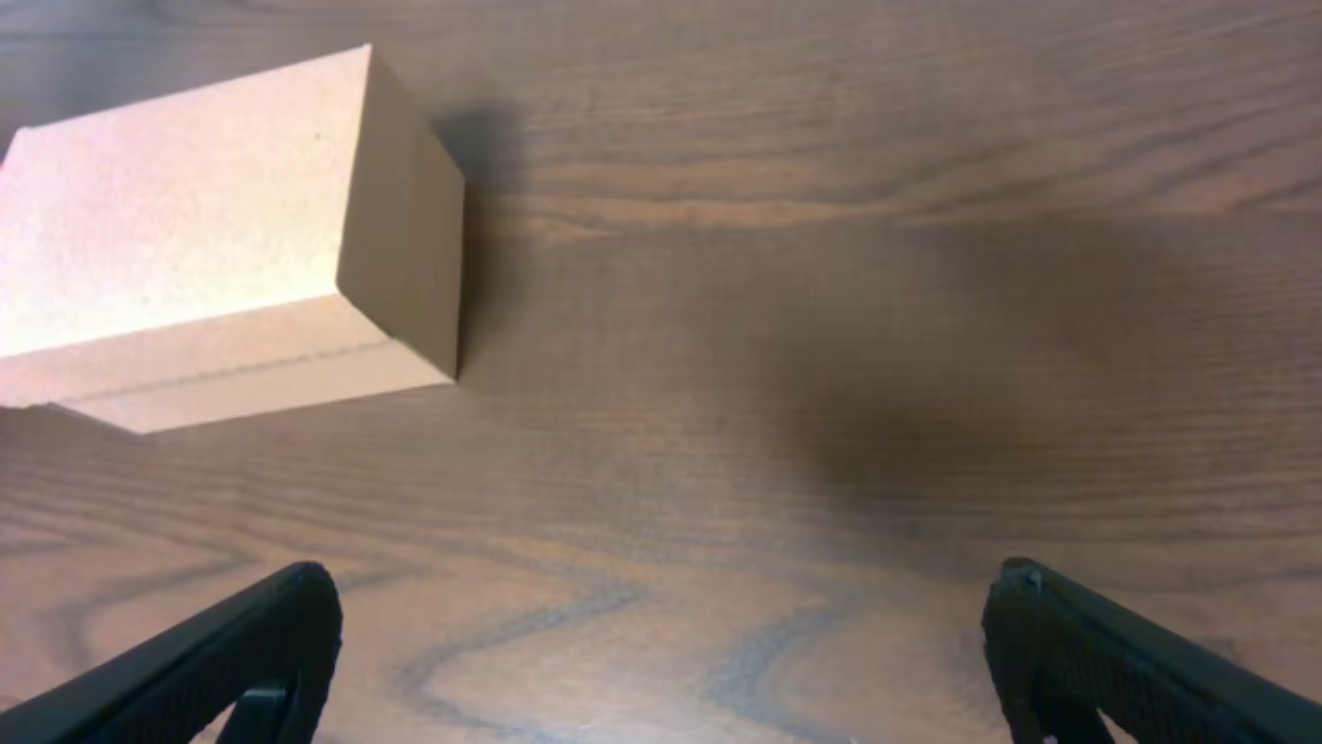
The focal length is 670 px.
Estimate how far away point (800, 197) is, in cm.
34.1
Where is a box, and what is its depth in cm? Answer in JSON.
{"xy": [232, 213], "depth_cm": 27.7}
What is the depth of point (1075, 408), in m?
0.273
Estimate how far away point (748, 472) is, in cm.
29.1
